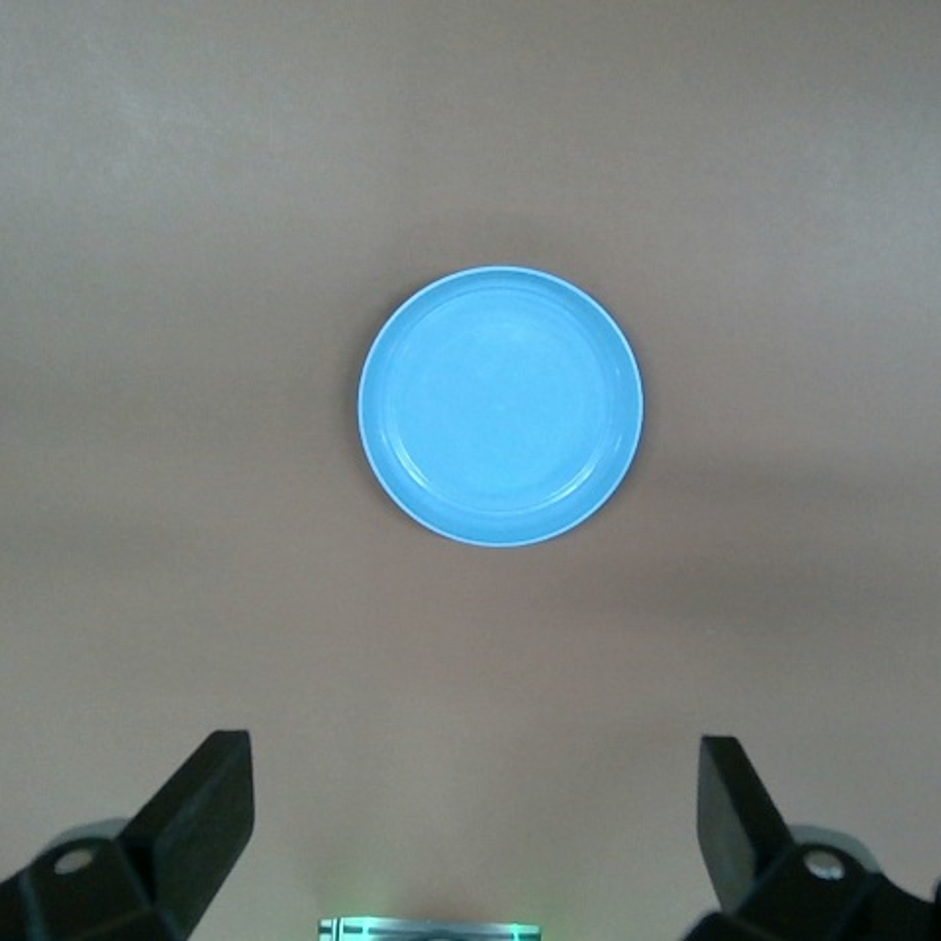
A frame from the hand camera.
Operator: How far is it, along the gripper's heading, from the fingertips to the light-blue plate at pixel <498, 396>?
[A] 724 mm
[B] 390 mm
Robot: B
